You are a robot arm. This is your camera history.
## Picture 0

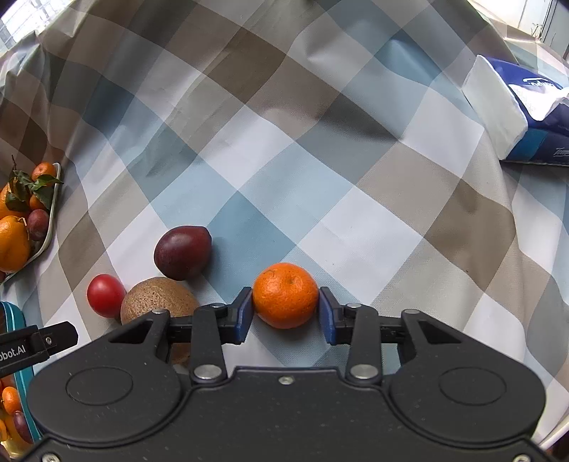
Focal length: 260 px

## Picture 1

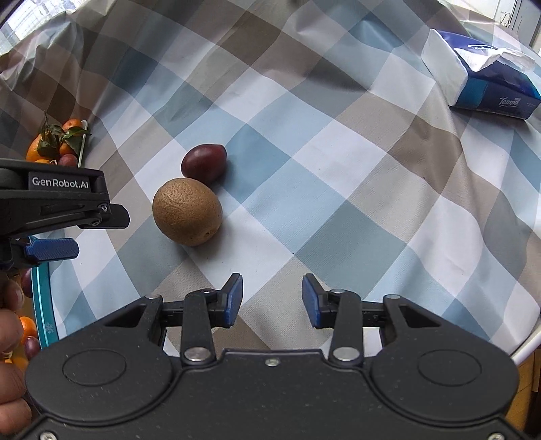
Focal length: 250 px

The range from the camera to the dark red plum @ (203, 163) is 19.8 centimeters.
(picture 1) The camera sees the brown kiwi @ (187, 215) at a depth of 16.7 centimeters.
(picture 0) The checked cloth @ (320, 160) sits 19.2 centimeters from the camera.
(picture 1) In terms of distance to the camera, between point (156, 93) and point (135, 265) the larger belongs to point (156, 93).
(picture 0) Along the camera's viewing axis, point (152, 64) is 20.8 centimeters out.
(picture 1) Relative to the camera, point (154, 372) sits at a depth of 4.6 centimeters.
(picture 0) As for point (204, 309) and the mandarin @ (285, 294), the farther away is the mandarin @ (285, 294).
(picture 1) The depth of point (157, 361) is 5.0 centimeters.
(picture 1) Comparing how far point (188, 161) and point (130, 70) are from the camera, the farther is point (130, 70).
